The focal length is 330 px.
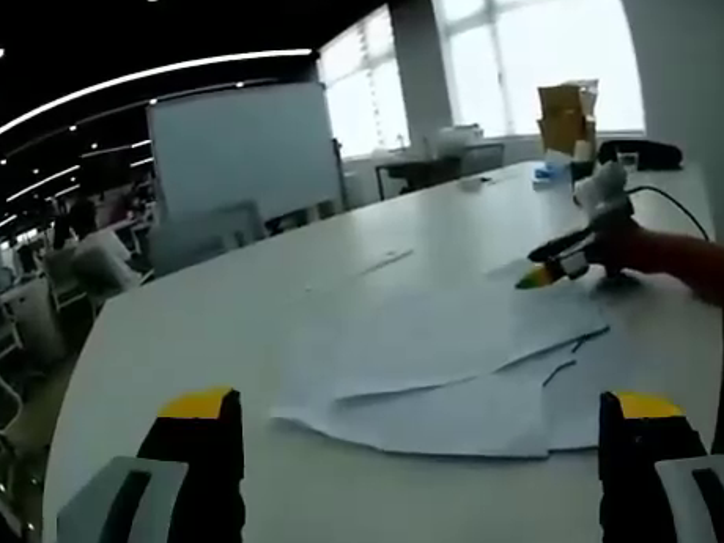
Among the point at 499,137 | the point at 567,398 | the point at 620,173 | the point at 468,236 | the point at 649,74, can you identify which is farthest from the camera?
the point at 499,137

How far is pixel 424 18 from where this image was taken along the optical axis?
247.9cm

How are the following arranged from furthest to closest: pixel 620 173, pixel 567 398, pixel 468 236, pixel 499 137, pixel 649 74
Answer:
pixel 499 137, pixel 649 74, pixel 468 236, pixel 620 173, pixel 567 398

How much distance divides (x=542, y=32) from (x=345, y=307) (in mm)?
2552

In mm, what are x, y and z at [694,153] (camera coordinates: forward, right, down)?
(1133, 1985, -680)

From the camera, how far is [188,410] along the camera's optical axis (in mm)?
93

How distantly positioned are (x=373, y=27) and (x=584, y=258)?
12.736 feet

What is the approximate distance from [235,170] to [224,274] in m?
0.66

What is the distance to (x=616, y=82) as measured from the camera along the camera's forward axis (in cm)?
144.3

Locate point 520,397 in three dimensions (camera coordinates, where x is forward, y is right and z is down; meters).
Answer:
(0.244, 0.129, 0.110)

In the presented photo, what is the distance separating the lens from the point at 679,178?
0.81 m

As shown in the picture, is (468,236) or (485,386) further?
(468,236)

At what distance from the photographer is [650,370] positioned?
8.08 inches

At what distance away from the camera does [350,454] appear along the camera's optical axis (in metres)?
0.24

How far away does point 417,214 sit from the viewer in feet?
3.24

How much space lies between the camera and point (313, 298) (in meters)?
0.55

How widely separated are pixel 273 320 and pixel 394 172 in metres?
2.90

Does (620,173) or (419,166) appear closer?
(620,173)

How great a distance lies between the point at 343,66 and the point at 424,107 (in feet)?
5.25

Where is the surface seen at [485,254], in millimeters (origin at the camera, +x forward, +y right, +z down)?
(573, 224, -30)

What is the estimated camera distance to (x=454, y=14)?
2.24 metres

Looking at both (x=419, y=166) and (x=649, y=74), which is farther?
(x=419, y=166)

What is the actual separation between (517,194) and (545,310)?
0.78m
